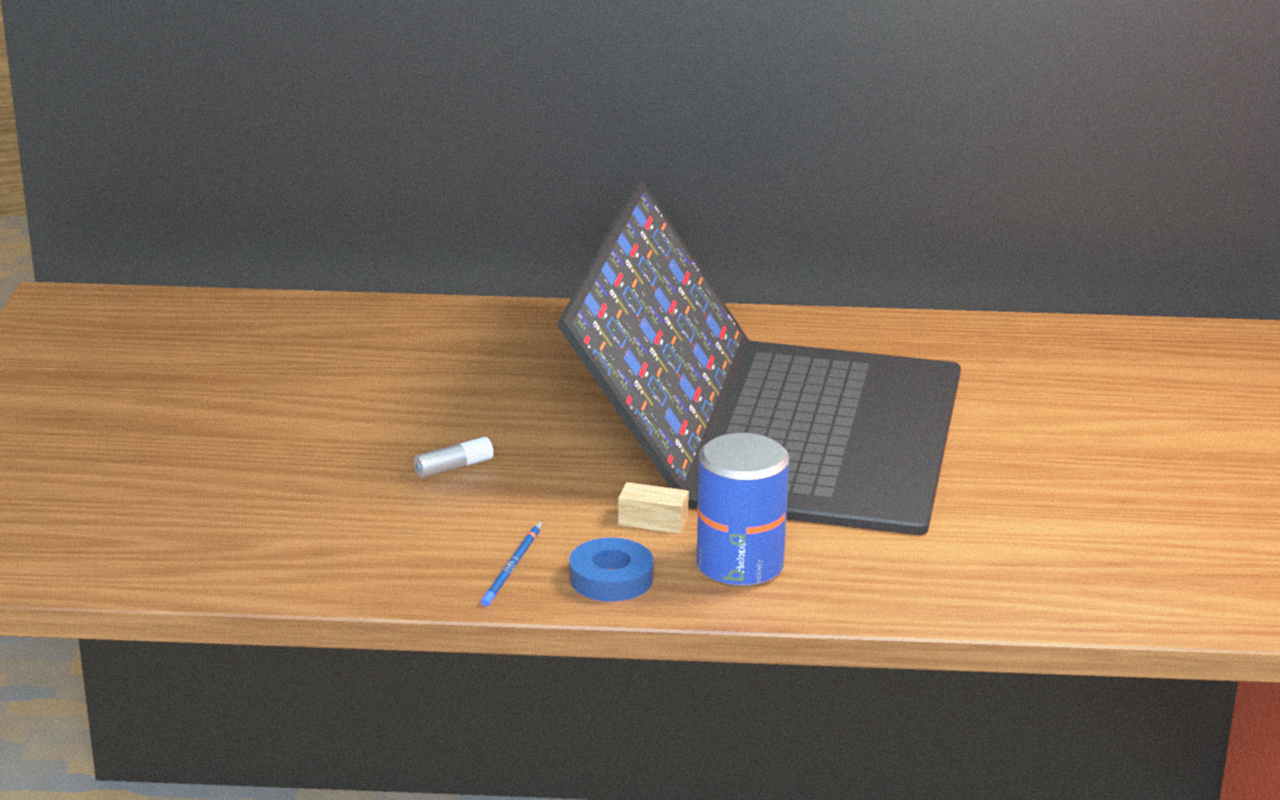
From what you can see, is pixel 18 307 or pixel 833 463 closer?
pixel 833 463

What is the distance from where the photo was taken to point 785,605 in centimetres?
193.2

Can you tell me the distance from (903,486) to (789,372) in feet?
0.768

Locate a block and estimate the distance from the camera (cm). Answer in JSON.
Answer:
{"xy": [653, 508], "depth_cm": 202.6}

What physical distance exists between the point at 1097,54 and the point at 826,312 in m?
0.376

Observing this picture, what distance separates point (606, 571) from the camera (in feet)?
6.365

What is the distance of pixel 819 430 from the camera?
2.170 meters

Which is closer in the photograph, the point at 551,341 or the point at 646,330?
the point at 646,330

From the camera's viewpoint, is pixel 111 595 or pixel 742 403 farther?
pixel 742 403

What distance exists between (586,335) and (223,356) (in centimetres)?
46.5

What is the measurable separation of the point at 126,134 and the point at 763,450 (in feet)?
2.921

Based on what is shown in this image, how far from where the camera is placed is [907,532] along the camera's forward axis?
2.031 metres

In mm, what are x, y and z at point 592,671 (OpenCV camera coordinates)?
(-56, 318, 2757)

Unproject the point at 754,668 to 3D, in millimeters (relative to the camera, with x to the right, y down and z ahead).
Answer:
(133, 313, 2744)

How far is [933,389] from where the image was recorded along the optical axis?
224.6cm

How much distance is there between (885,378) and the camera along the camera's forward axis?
2.265m

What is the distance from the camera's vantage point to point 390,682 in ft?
9.115

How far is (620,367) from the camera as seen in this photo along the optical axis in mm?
2060
